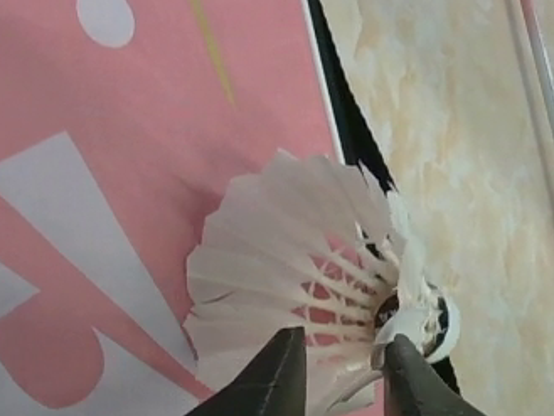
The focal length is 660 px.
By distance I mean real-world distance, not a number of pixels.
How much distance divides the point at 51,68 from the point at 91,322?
2.27 inches

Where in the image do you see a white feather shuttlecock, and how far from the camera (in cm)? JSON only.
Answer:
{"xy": [303, 275], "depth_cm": 15.7}

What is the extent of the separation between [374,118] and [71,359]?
5.87 inches

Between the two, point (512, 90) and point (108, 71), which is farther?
point (512, 90)

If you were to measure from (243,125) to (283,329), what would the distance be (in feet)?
0.218

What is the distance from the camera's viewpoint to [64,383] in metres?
0.143

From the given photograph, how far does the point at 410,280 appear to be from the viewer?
15.6 centimetres

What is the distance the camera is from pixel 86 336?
14.8 cm

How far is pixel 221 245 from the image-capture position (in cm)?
16.5

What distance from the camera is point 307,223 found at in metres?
0.160

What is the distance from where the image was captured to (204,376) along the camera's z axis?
0.542 feet

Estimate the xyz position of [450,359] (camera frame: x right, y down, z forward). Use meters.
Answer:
(0.071, 0.062, 0.262)

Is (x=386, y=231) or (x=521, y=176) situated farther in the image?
(x=521, y=176)

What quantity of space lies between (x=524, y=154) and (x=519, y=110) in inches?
0.90

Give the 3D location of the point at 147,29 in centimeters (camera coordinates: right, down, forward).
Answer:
(-3.2, -4.4, 17.3)

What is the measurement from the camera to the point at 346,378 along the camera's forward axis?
0.152 metres

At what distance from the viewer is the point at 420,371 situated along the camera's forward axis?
11.4 cm

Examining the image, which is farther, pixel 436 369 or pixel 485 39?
pixel 485 39
